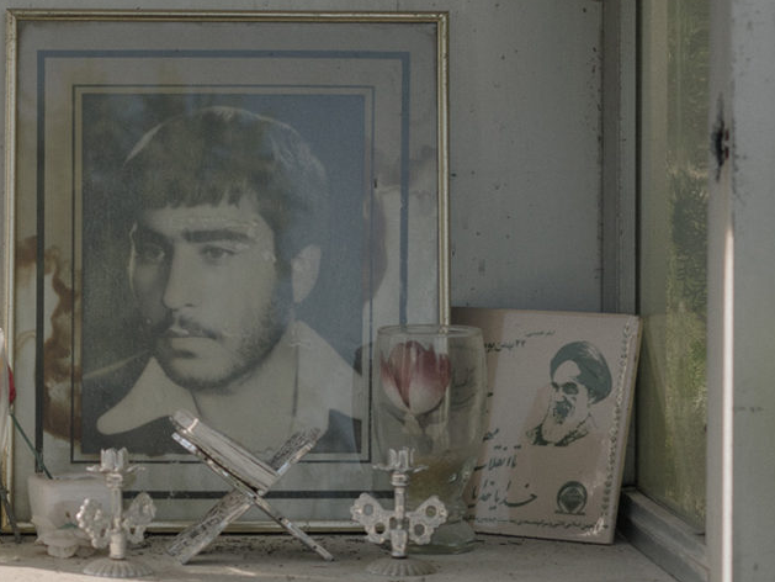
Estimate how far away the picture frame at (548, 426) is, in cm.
181.1
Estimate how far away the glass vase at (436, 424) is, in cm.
172.9
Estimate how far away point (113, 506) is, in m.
1.719
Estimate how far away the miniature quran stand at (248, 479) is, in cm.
174.4
